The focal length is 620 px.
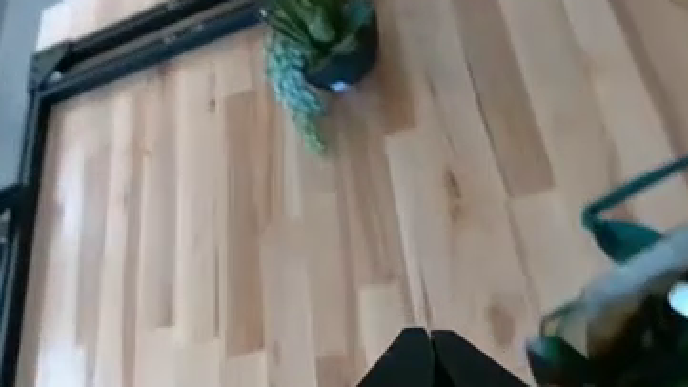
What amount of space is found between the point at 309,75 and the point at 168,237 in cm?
21.7

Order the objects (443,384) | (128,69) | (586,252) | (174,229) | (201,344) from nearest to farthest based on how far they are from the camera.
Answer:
(443,384) → (586,252) → (201,344) → (174,229) → (128,69)

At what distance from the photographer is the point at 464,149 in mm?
554

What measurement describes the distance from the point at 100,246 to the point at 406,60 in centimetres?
37.7

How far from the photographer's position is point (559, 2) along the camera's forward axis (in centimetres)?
59.6

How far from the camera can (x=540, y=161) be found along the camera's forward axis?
52.0 cm

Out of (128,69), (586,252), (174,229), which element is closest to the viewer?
(586,252)

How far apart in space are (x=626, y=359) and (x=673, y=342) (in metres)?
0.03

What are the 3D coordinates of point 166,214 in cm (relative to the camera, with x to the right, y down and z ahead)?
(-18.4, 2.3, 65.3)

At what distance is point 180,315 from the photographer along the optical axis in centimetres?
58.2

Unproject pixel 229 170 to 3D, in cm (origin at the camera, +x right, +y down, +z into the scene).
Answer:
(-11.7, -2.2, 64.9)

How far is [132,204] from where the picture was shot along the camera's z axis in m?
0.68

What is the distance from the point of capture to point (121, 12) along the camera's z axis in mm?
846

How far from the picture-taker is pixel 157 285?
61.2 cm

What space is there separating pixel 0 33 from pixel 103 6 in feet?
8.36

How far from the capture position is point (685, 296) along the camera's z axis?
0.937 feet

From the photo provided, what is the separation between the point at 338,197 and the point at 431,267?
0.12 m

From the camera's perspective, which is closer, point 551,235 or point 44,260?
point 551,235

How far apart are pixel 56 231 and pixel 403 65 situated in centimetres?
42.6

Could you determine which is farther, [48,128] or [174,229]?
[48,128]

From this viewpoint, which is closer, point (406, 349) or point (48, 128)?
point (406, 349)

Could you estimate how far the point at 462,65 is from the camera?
602 mm

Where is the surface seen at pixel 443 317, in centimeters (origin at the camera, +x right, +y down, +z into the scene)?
(7.9, 9.9, 48.4)
